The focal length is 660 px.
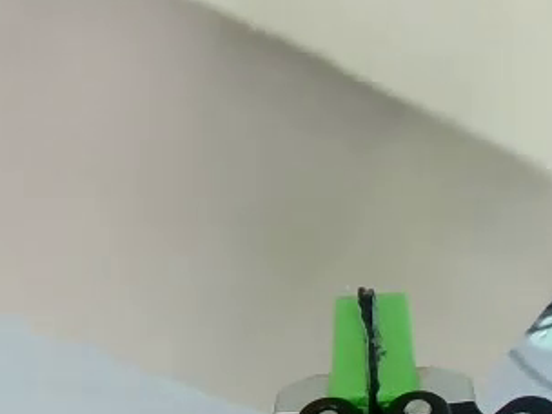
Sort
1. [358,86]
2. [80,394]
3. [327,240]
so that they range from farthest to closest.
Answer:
[80,394] > [327,240] > [358,86]

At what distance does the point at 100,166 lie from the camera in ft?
1.437

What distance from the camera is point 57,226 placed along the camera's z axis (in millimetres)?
469

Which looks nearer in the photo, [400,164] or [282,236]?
[400,164]

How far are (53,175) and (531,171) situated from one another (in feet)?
1.073

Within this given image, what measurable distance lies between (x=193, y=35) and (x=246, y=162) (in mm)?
91

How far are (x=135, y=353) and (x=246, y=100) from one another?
247 millimetres

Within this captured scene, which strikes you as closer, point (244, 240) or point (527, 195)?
point (527, 195)

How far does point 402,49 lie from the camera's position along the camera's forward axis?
246 mm

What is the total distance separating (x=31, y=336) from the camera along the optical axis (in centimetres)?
171.7

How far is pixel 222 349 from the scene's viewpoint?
0.518 meters

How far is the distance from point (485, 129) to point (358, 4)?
2.89 inches

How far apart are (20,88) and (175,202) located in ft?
0.429

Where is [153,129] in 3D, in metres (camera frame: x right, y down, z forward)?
(-0.080, -0.049, 0.420)

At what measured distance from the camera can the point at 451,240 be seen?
1.469 ft

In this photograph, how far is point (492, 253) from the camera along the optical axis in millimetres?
451

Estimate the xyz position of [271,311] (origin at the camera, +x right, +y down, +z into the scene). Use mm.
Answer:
(-4, 79, 493)

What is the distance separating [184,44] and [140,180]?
103 millimetres

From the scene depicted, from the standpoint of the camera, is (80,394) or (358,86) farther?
(80,394)

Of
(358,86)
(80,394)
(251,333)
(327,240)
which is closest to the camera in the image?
(358,86)

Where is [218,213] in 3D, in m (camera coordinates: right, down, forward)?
(-0.039, 0.005, 0.450)

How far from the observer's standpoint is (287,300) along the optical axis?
486 mm

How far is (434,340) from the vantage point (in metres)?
0.497
